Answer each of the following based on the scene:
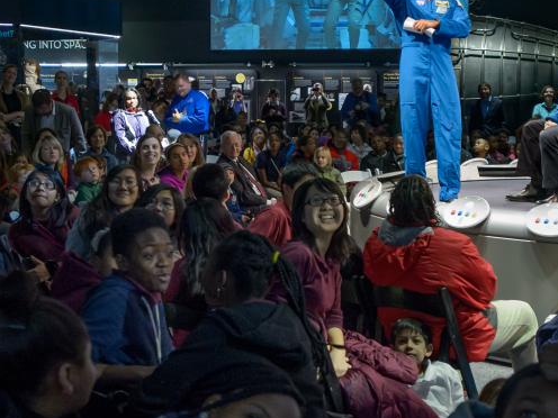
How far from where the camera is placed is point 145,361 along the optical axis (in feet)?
8.55

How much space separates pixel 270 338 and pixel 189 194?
3.60 metres

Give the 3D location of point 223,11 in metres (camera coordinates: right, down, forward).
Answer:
(-0.91, -3.24, 16.24)

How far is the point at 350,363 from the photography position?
3018 mm

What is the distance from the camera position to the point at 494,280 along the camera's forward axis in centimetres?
384

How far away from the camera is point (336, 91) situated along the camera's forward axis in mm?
15161

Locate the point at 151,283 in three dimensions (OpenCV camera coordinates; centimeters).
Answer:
(-35, 21, 270)

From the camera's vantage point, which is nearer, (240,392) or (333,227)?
(240,392)

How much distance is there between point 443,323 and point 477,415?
2377mm

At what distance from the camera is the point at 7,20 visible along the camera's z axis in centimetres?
1285

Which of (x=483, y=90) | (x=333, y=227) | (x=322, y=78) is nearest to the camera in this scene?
(x=333, y=227)

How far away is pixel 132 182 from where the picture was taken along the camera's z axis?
4581 mm

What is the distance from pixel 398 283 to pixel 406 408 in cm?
95

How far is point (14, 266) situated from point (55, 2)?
10.2 meters

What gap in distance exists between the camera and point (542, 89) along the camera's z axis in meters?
13.4

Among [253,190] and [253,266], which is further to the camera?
[253,190]

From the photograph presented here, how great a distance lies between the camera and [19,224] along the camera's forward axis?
4734mm

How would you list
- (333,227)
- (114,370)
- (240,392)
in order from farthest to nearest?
(333,227) > (114,370) > (240,392)

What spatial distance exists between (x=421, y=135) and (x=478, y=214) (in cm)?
132

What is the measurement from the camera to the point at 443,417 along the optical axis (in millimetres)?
3312

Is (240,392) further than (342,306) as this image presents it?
No

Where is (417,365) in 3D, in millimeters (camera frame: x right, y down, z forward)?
(524, 591, 3592)

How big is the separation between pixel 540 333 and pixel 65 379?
2679 millimetres
